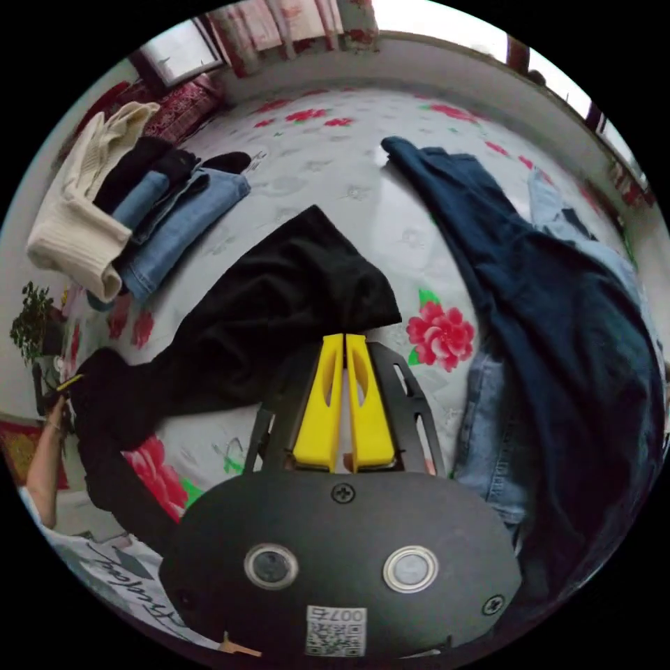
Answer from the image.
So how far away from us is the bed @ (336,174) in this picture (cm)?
24.5 cm.
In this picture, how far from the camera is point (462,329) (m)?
0.181 m.
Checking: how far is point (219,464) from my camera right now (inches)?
7.2 in.
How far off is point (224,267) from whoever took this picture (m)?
0.232 m.
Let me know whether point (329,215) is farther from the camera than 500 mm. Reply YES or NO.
NO.
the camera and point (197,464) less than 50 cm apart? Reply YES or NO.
YES.
